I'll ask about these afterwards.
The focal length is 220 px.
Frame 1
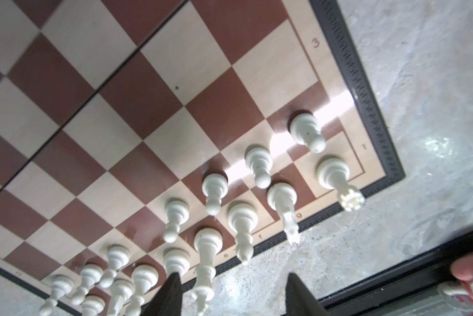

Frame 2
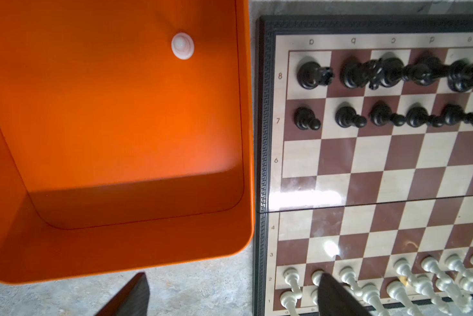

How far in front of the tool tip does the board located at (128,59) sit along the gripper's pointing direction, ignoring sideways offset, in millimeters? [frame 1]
52
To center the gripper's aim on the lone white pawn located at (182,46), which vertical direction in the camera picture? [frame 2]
up
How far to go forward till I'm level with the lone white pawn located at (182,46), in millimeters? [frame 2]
104
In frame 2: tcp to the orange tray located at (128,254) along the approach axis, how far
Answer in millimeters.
54
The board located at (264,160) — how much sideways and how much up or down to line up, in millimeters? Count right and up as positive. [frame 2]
28, 6
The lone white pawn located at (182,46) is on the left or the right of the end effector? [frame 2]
left
